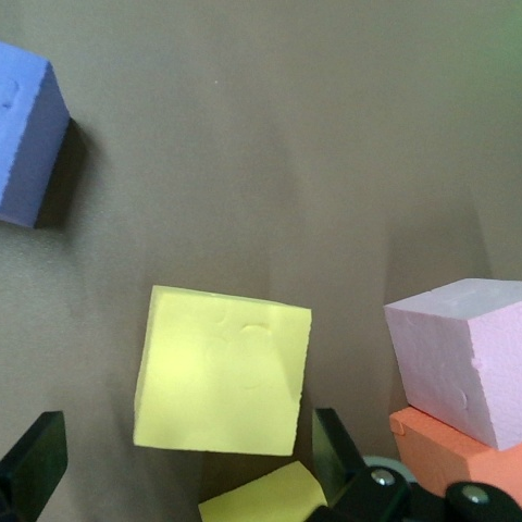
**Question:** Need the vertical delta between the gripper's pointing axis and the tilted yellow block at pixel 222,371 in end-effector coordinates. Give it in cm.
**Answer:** Up 1.8 cm

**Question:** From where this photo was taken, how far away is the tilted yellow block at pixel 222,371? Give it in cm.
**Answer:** 16.3 cm

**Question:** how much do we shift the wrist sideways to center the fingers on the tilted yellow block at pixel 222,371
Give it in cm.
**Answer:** Right 1.3 cm

